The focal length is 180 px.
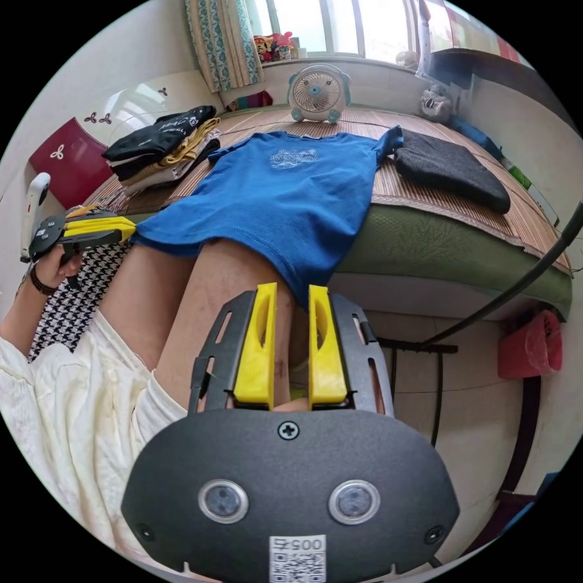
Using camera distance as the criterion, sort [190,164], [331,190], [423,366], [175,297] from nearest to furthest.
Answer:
1. [175,297]
2. [331,190]
3. [190,164]
4. [423,366]

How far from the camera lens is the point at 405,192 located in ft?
1.17

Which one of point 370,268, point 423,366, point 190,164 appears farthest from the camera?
point 423,366

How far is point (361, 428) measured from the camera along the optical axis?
1.71 inches

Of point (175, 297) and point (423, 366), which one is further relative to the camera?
point (423, 366)

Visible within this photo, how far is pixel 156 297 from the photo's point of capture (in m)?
0.28

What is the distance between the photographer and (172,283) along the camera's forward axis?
0.30 meters

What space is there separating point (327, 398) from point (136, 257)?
41.6 centimetres

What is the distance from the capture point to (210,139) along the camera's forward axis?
0.59 meters

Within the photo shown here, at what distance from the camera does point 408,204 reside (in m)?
0.34

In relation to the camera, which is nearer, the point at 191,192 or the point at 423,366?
the point at 191,192

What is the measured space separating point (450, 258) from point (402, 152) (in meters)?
0.33

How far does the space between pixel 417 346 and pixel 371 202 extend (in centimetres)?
70.7

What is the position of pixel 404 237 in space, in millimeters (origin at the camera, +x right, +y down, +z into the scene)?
(259, -125, 360)

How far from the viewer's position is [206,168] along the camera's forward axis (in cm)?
56.6

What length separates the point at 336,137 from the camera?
0.57 m

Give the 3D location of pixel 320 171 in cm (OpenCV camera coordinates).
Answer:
(7.8, -32.5, 43.1)

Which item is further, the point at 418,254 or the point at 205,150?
the point at 205,150

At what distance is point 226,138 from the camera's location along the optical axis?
795 mm

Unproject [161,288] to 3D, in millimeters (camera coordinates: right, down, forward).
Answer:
(-243, -5, 291)

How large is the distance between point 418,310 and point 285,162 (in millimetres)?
830

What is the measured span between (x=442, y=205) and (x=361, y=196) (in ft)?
0.73

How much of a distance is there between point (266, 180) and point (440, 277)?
21.20 inches
